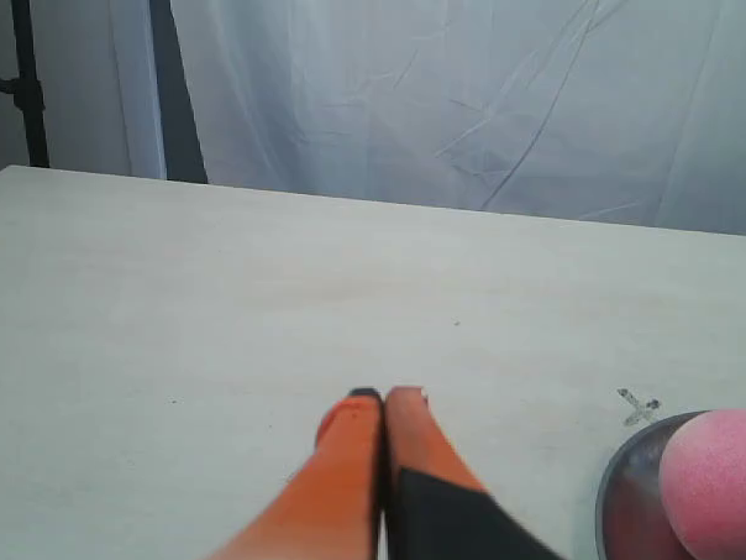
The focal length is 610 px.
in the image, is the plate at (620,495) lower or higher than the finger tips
Lower.
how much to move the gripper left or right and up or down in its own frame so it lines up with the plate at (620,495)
Right by 13.1 cm / down by 16.3 cm.
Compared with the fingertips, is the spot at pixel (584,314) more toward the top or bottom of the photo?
Top.
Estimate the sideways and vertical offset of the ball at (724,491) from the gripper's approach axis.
Right by 15.9 cm / down by 12.6 cm.
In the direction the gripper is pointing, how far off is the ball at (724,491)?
About 13.2 cm.
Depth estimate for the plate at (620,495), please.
About 33.7 cm.
